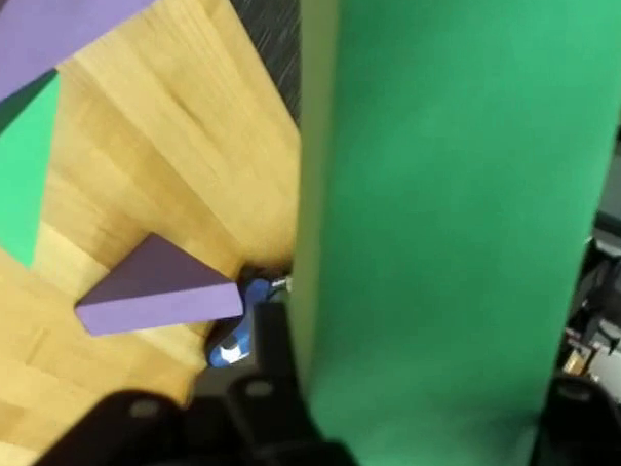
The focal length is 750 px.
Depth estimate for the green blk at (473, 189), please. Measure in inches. 4.4
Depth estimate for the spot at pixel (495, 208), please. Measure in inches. 4.5
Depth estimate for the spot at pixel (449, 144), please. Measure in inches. 4.2
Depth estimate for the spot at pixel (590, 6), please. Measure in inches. 4.0
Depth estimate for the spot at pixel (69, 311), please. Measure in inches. 18.8
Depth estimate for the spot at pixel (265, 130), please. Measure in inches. 22.1
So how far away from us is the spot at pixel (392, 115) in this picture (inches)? 4.1
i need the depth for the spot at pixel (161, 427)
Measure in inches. 4.3
